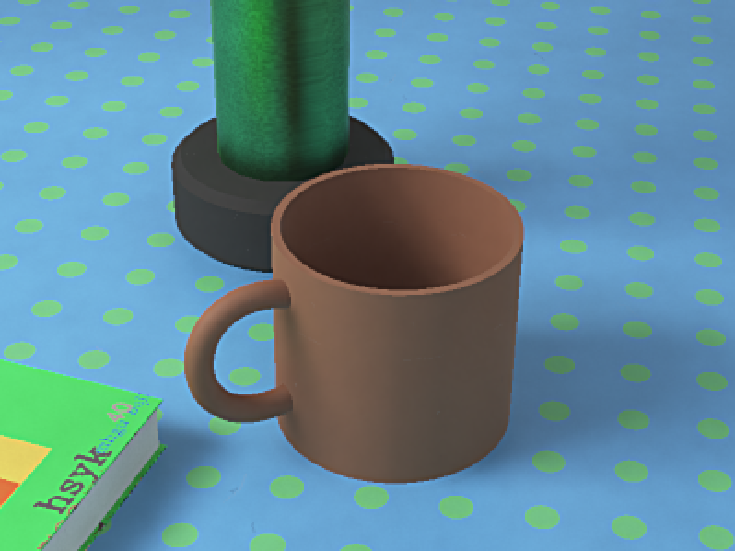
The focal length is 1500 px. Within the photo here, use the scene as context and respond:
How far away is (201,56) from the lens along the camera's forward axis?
81.6cm

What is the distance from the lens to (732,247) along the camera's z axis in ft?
2.160

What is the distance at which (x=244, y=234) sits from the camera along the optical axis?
0.625m

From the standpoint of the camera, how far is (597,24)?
2.824 ft

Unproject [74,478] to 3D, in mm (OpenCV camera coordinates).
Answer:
(-95, 66, 494)

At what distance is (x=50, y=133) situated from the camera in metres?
0.739

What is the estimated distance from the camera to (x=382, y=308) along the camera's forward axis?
485 mm

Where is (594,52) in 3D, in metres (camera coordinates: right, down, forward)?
(0.126, -0.124, 0.829)

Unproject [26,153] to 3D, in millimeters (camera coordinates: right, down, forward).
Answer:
(-161, -58, 722)

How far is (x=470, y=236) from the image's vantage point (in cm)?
55.6

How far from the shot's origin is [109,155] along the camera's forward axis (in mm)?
722

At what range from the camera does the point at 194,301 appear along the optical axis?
61.9 centimetres
